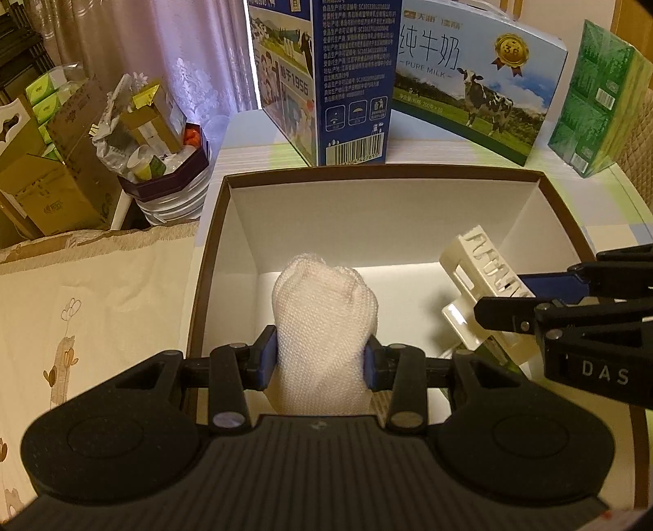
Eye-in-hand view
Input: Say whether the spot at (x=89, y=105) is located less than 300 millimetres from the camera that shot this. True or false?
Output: False
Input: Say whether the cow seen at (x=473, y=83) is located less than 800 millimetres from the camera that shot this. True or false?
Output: True
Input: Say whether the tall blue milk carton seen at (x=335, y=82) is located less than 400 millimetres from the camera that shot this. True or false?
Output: True
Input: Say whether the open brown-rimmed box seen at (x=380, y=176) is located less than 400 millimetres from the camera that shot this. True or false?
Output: True
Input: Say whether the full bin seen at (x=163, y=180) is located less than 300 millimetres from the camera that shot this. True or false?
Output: False
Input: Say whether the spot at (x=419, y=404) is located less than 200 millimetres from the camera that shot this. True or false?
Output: True
